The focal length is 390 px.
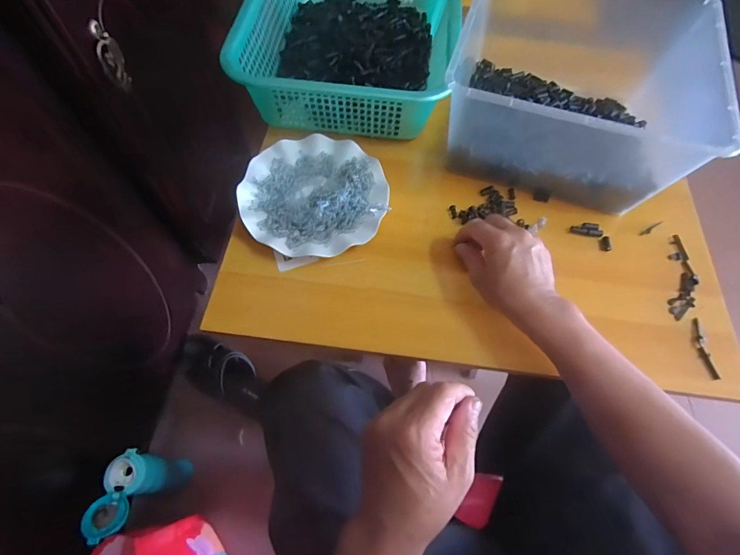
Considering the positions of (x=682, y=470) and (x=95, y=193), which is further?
(x=95, y=193)

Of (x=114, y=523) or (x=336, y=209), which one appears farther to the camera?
(x=114, y=523)

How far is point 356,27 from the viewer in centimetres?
63.9

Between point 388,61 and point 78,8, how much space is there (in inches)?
15.77

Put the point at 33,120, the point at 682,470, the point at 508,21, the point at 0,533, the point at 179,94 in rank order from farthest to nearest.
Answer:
1. the point at 179,94
2. the point at 508,21
3. the point at 0,533
4. the point at 33,120
5. the point at 682,470

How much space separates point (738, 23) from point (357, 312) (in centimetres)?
165.2

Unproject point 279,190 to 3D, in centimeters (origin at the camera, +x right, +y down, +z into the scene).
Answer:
(-11.7, -11.2, 49.9)

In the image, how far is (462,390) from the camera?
31.1 centimetres

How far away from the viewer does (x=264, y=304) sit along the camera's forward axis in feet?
1.467

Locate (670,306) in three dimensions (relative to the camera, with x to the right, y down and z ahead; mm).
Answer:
(354, 35, 456)

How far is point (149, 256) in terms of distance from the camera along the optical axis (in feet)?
2.340

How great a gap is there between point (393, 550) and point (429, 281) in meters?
0.266

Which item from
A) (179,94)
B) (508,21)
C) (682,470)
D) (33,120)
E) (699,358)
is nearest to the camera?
(682,470)

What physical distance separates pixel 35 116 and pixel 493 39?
2.325 feet

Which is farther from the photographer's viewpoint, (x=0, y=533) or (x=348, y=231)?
(x=0, y=533)

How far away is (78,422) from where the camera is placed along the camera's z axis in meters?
0.666

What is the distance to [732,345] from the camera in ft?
1.418

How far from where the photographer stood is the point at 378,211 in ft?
1.569

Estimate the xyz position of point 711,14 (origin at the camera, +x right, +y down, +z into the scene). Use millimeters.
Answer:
(433, -334, 491)

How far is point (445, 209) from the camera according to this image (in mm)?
507

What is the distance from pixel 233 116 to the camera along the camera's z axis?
3.032 ft

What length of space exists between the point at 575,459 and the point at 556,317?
0.281 m

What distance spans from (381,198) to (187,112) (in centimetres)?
52.7
